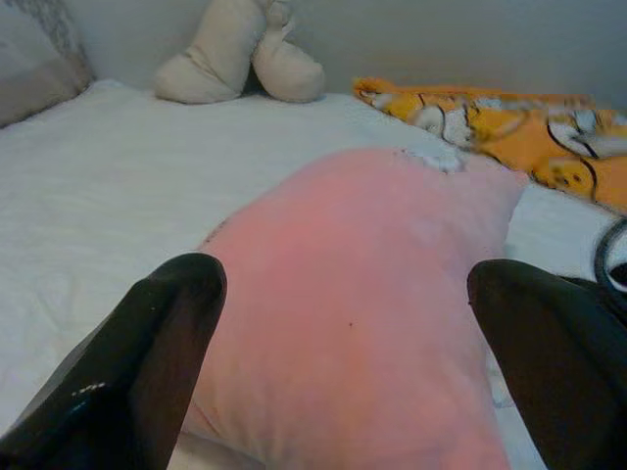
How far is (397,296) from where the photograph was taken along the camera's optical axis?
232mm

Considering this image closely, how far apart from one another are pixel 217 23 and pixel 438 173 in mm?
858

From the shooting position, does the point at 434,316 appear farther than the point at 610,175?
No

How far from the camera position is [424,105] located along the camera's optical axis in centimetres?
94.2

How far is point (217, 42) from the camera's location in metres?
0.99

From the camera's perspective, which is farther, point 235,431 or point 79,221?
point 79,221

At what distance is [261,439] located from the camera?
0.684ft

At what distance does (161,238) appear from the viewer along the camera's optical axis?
1.588ft

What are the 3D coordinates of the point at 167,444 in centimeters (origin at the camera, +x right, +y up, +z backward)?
(-2.8, -3.9, -7.6)

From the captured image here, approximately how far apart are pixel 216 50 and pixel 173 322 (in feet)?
3.51

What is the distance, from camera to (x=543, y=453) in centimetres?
7.8

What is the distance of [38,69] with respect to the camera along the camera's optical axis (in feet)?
2.94

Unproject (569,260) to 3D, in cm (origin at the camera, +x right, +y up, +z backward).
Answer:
(31.4, -2.7, -48.8)

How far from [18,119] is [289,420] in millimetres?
943

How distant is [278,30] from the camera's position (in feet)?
3.33

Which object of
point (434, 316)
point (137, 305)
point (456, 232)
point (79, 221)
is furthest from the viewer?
point (79, 221)

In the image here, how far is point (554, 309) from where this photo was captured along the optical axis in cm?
7.2

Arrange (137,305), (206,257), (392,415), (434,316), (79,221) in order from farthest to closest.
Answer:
(79,221) > (434,316) > (392,415) > (206,257) > (137,305)

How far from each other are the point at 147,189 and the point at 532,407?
0.60 metres

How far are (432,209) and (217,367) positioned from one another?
18.9cm

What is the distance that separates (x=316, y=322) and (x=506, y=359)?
5.39 inches

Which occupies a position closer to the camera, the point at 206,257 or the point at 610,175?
the point at 206,257

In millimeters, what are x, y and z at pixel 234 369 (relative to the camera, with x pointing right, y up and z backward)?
(-43, -70, -215)
